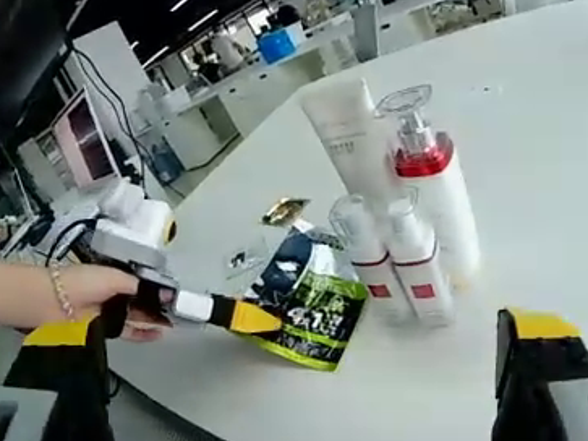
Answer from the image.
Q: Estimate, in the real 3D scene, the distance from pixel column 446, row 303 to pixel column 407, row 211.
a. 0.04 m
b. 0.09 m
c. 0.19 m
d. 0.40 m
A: b. 0.09 m
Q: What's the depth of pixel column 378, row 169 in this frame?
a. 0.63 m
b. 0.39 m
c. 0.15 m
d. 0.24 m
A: d. 0.24 m
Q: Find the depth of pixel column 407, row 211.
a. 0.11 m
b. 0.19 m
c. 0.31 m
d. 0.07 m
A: b. 0.19 m
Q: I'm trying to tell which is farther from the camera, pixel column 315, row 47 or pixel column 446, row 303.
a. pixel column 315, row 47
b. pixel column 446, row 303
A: a. pixel column 315, row 47
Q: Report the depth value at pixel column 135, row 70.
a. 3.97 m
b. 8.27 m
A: a. 3.97 m
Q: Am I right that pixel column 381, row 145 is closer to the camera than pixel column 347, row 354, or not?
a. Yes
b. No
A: a. Yes
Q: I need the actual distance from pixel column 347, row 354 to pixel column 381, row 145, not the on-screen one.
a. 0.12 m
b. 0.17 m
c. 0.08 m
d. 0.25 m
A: b. 0.17 m
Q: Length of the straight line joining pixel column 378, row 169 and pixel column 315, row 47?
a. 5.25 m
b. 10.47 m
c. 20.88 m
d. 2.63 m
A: d. 2.63 m
